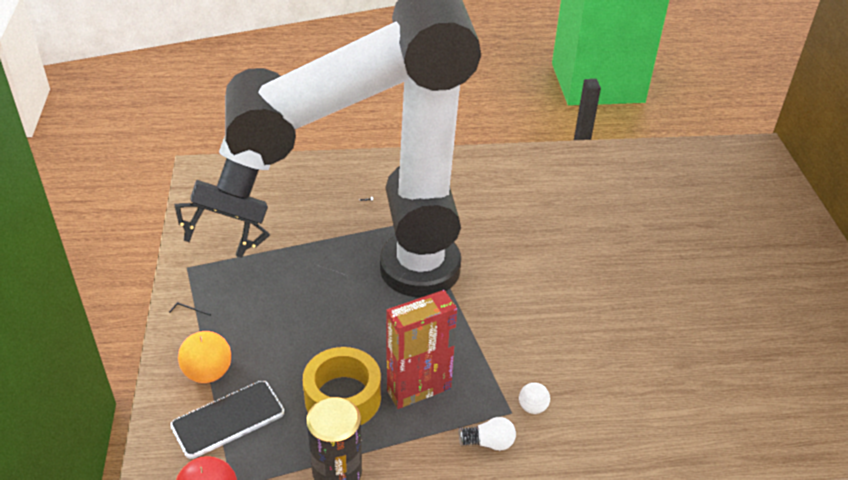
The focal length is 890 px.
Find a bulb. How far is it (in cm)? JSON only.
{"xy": [489, 434], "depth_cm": 119.6}
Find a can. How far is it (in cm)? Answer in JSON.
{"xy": [335, 440], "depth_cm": 108.2}
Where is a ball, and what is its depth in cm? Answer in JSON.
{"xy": [534, 398], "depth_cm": 123.8}
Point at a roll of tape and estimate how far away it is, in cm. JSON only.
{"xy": [344, 367], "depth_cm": 128.9}
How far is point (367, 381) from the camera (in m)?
1.275
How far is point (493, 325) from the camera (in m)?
1.387
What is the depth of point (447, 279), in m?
1.414
